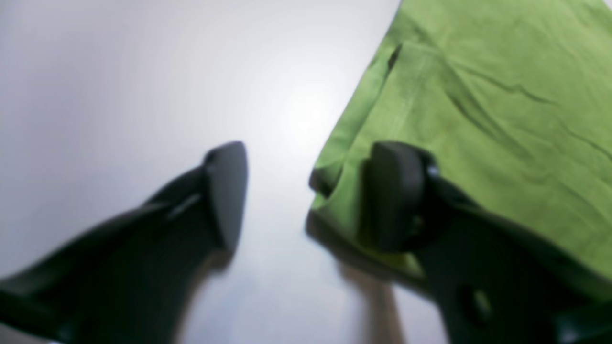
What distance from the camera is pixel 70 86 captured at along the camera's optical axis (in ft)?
0.44

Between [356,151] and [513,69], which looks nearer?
[356,151]

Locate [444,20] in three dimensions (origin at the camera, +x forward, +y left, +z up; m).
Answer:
(0.162, -0.084, 0.097)

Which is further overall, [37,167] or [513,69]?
[513,69]

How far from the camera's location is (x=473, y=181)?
13.7 centimetres

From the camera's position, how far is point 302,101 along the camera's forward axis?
0.466 ft

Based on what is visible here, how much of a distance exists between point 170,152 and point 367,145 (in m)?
0.10

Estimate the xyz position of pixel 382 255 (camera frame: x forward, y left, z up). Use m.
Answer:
(0.118, -0.032, -0.037)

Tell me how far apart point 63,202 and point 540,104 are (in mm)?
262

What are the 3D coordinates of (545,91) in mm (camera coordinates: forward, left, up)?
(160, -147, 52)

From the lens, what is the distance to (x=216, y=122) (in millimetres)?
135

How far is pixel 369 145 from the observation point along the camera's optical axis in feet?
0.41

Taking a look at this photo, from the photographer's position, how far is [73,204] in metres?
0.12

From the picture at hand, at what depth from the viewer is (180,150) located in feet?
0.42

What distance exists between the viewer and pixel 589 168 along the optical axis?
0.487ft

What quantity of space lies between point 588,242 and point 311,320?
15.2cm

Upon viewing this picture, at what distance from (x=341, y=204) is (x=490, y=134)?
0.10 meters

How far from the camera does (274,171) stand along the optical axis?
5.12 inches

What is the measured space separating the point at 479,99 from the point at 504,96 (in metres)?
0.02
